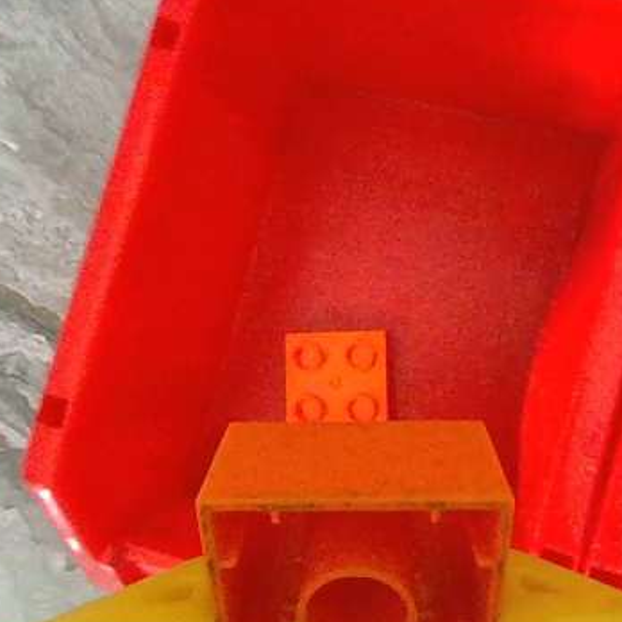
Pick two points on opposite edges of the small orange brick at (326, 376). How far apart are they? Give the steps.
Physical span: about 3.1 cm
Opposite edges: (285, 376), (386, 376)
Span in pixels = 386 - 285 = 101 px
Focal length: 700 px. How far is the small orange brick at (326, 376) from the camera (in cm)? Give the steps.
Distance = focal length * physical span / span in pixels = 700 * 3.1 / 101 = 21.5 cm
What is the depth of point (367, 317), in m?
0.22
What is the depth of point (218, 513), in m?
0.07
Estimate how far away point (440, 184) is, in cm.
22.0
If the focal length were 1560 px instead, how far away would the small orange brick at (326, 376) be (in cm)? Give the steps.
Distance = focal length * physical span / span in pixels = 1560 * 3.1 / 101 = 47.9 cm
